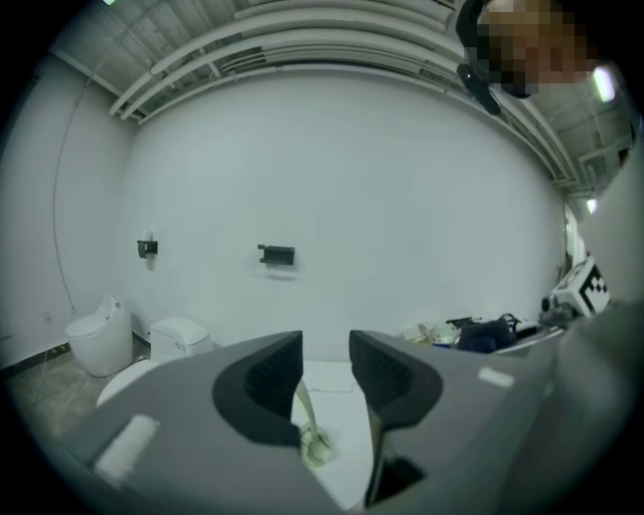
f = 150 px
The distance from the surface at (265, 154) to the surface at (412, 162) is 909 millimetres.
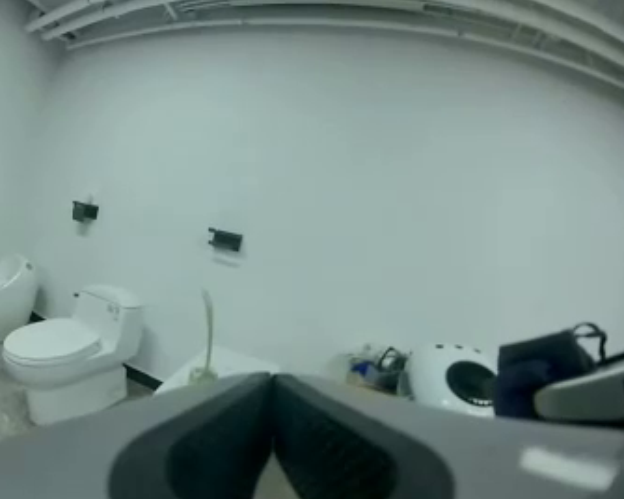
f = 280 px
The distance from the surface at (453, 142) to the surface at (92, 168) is 2422 millimetres.
